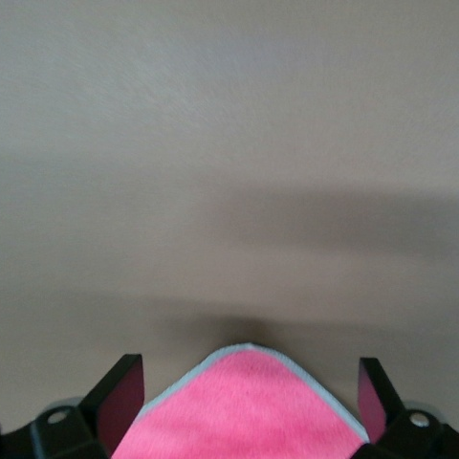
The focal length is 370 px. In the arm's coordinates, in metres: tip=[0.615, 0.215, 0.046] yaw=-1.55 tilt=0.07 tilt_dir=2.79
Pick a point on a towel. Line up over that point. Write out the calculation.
Towel: at (248, 404)
Going straight down, the gripper lands at: (261, 319)
Offset right in the picture ≈ -0.009 m
Offset up in the picture ≈ -0.052 m
Picture right, in the arm's axes = (cos(yaw), sin(yaw)) = (cos(-1.55), sin(-1.55)) = (0.021, -1.000)
Picture up, in the arm's axes = (-sin(yaw), cos(yaw)) = (1.000, 0.021)
Move = offset right × picture right + offset up × picture up = -0.009 × (0.021, -1.000) + (-0.052) × (1.000, 0.021) = (-0.052, 0.008) m
Goal = tip + move = (0.615, 0.215) + (-0.052, 0.008) = (0.563, 0.223) m
Length of the move = √((-0.052)² + 0.008²) = 0.053 m
Lined up before the move (within 0.02 m)? 0.053 ≥ 0.02, so no
